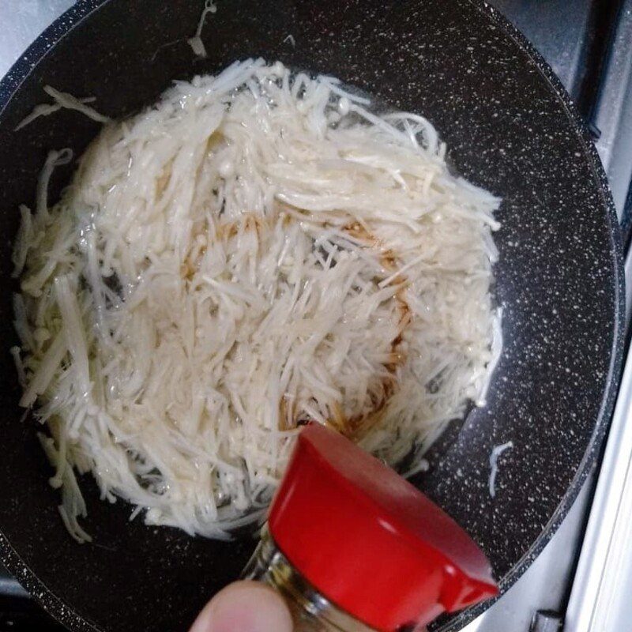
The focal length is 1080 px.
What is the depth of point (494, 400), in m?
0.451
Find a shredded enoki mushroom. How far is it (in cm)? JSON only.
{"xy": [249, 294], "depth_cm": 42.0}
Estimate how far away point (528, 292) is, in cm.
44.4
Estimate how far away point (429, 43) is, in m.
0.423
